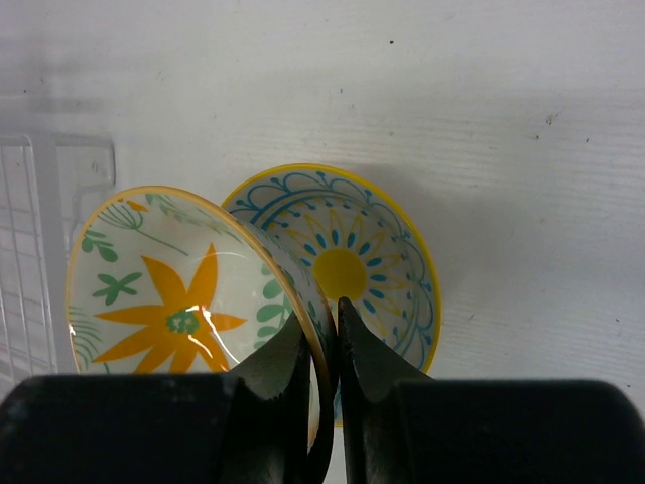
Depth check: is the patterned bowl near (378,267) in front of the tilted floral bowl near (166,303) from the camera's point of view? No.
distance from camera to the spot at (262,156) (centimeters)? 23.4 cm.
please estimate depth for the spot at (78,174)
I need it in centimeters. I'd estimate 30.4 cm.
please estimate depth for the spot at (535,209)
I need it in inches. Looks like 7.1 in.
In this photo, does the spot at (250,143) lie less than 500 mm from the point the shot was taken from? Yes.
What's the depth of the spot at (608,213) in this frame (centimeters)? I'd say 16.9 cm.
